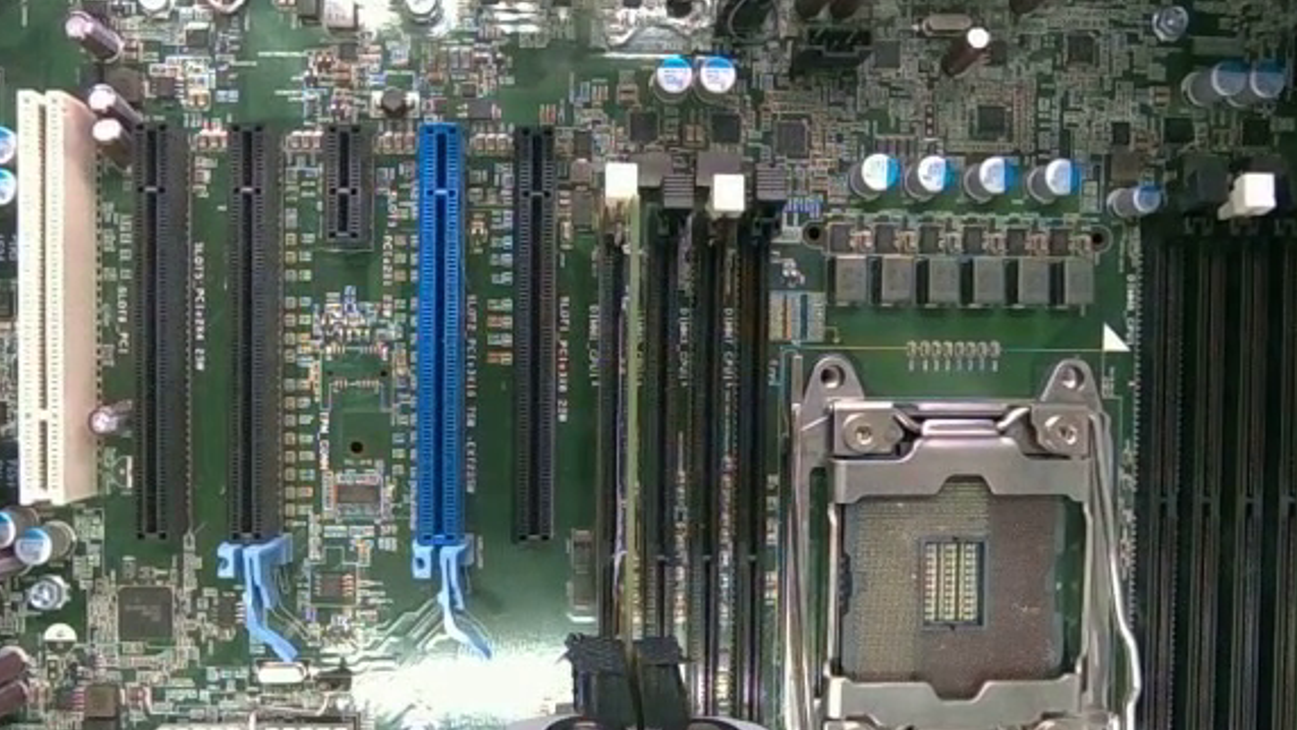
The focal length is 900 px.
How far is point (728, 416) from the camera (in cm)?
20.3
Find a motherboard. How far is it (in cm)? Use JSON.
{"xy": [413, 320], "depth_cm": 20.2}
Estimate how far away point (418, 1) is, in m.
0.20
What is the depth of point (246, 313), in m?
0.20
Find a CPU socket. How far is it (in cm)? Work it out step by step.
Location: (958, 626)
Endpoints: (783, 572), (1121, 581)
Apparent span = sqrt((1121 - 783)^2 + (581 - 572)^2) = 338 px
Real span ≈ 7.9 cm
Depth = focal length * real span / apparent span = 900 * 7.9 / 338 = 21.0 cm
